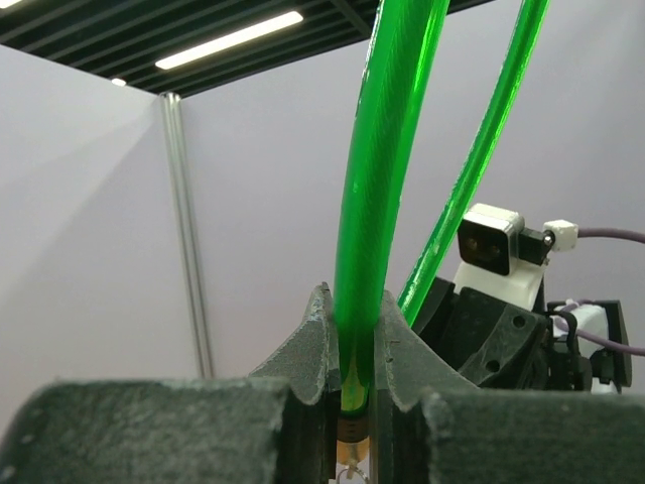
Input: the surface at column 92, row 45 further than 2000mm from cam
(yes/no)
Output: yes
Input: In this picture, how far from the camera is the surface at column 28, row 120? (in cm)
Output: Somewhere near 79cm.
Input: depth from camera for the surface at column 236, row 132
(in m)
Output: I'd say 1.01m.
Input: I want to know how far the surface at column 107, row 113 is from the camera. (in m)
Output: I'd estimate 0.93m.
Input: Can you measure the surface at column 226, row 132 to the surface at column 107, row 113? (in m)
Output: The distance is about 0.24m.
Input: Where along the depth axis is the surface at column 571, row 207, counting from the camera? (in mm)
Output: Around 711mm.
